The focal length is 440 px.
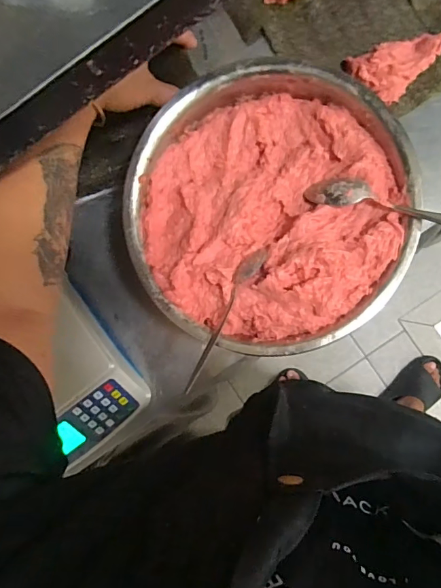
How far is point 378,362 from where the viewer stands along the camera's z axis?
4.186ft

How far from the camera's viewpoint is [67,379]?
50.9 cm

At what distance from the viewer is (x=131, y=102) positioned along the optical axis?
473mm

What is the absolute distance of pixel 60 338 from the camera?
1.627 feet

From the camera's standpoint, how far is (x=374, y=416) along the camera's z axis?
1.095ft

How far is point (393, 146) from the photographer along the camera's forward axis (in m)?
0.44

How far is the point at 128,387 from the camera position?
0.53 meters

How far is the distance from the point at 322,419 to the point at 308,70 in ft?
1.12

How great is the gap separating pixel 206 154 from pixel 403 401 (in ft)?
3.19

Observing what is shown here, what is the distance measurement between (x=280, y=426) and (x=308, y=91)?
34.8cm

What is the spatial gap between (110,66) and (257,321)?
0.24m

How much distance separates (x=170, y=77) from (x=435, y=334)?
1.09 m

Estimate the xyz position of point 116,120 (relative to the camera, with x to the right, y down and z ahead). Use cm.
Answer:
(-12.0, -19.9, 55.6)

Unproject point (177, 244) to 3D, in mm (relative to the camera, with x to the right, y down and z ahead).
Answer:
(-42, -47, 465)

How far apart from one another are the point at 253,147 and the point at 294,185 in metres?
0.06

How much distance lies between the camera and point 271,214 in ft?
1.58

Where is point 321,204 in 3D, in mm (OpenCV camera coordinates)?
(103, -85, 443)

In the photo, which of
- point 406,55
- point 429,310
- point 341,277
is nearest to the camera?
point 341,277

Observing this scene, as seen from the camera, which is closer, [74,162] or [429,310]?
[74,162]

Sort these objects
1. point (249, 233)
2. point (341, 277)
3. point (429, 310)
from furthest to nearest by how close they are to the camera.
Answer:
1. point (429, 310)
2. point (249, 233)
3. point (341, 277)

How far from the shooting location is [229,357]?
21.31 inches

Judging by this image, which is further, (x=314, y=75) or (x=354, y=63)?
(x=354, y=63)

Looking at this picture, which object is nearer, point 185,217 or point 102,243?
point 185,217
